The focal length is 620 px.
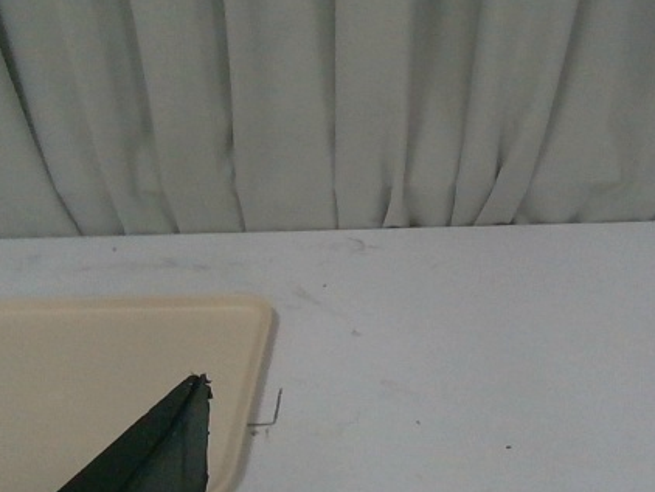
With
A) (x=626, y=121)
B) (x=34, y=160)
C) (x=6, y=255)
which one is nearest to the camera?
(x=626, y=121)

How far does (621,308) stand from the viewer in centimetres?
52.7

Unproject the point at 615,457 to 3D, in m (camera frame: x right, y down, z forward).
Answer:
(0.191, 0.141, 0.394)

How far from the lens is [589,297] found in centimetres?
54.3

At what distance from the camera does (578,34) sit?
0.523 meters

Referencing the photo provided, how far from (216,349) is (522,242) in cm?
32.5

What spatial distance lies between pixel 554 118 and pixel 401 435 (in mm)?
336

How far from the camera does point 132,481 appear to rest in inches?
3.01

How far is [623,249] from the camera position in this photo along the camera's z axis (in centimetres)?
60.7

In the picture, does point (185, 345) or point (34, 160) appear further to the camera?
point (34, 160)

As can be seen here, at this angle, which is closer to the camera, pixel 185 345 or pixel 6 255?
pixel 185 345

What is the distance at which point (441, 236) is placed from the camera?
0.651m

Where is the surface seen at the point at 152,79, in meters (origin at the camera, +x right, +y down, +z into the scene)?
(-0.150, -0.144, 0.549)

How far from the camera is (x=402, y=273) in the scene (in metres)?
0.595

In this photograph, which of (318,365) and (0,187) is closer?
(318,365)

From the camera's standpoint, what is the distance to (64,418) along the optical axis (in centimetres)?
46.5

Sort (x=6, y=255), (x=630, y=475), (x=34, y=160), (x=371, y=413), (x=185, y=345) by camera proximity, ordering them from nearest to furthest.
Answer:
(x=630, y=475) → (x=371, y=413) → (x=185, y=345) → (x=34, y=160) → (x=6, y=255)

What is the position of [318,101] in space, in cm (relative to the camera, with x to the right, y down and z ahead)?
(-0.7, -13.3, 57.0)

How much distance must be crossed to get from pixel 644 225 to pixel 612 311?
0.566ft

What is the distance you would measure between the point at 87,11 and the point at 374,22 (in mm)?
234

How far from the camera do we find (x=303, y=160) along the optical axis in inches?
24.12

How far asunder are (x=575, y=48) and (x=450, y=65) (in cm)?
11.2

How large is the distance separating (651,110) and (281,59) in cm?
35.1
